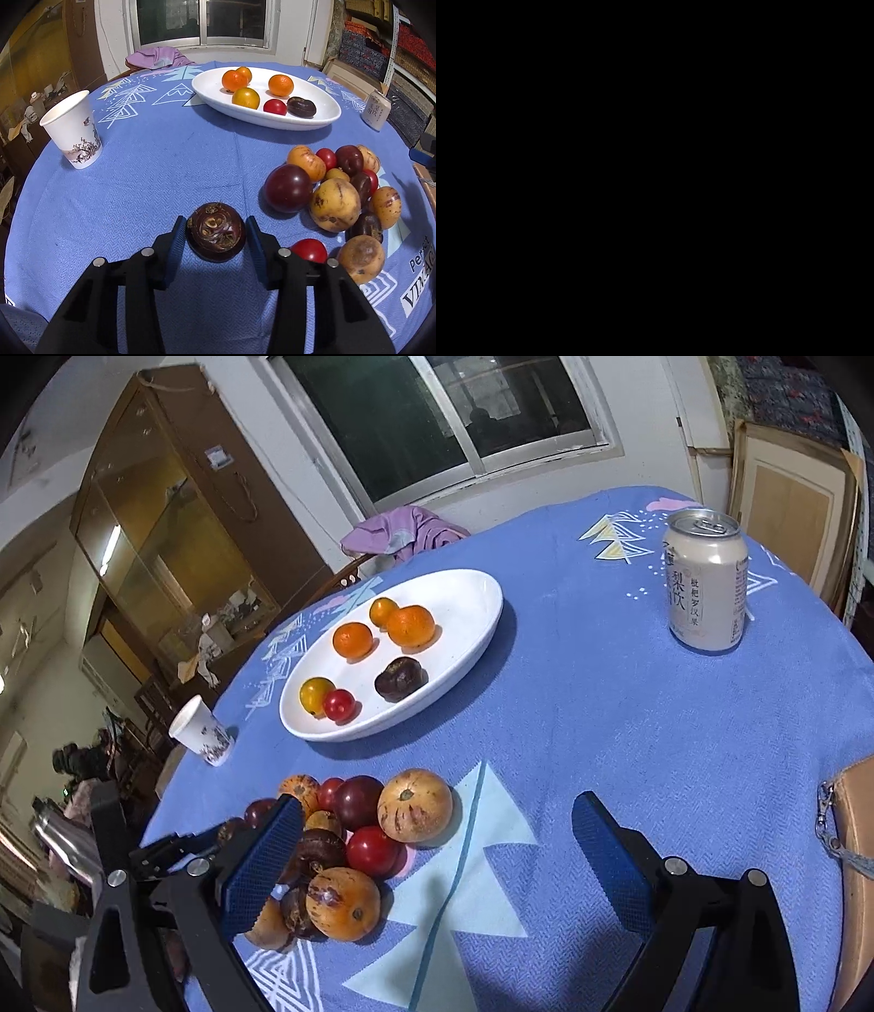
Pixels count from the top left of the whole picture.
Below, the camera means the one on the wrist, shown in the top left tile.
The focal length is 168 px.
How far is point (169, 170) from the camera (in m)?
0.162
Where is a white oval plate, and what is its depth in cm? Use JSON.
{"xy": [213, 84], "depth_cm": 27.7}
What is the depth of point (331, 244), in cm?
11.1
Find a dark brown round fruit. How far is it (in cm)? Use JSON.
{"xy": [215, 234], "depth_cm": 10.1}
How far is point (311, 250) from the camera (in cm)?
8.7
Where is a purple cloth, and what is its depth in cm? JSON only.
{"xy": [157, 57], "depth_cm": 75.6}
